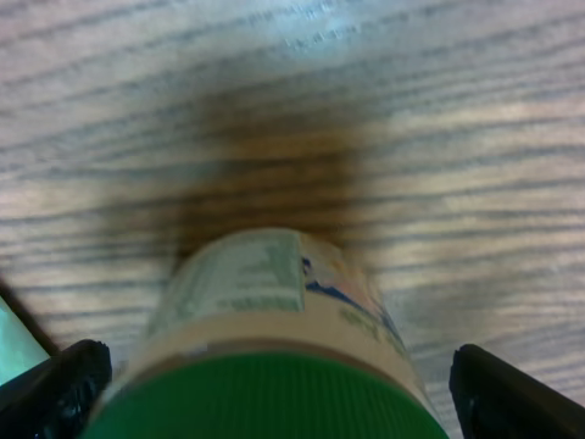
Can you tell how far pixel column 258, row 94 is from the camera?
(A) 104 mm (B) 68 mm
A
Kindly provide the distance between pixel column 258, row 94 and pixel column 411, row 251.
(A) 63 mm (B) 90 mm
A
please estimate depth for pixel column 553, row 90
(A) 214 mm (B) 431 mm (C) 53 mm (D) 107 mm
D
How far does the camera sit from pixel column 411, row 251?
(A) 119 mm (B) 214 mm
A
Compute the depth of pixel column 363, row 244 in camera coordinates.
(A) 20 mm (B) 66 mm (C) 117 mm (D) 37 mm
C
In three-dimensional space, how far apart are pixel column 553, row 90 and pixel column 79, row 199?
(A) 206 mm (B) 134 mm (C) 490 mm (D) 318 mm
B
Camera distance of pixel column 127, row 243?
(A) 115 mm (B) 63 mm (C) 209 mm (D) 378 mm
A
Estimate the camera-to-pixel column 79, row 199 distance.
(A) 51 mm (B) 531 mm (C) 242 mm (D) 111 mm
D
